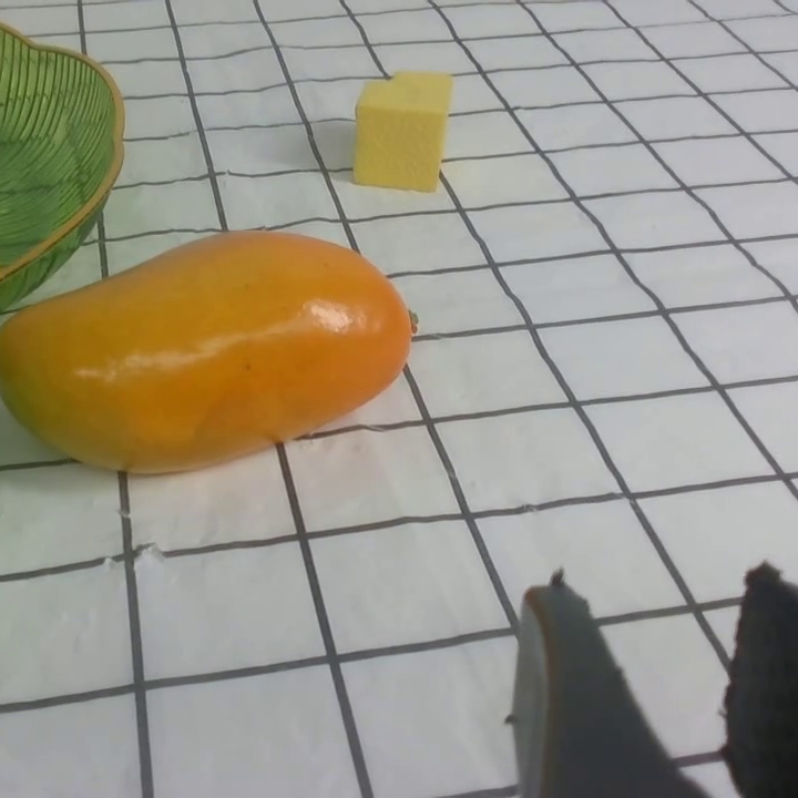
Consider the grid cloth at pixel 222,633. Is the yellow foam cube at pixel 405,103 to its right or its left in the image?
right
Considering only width, is the yellow foam cube at pixel 405,103 too wide to pass between fingers opened to 0.02 metres? (yes/no)
Yes.
On the screen, which way vertically is the grid cloth at pixel 222,633 from the yellow foam cube at pixel 405,103? Up or down?
down
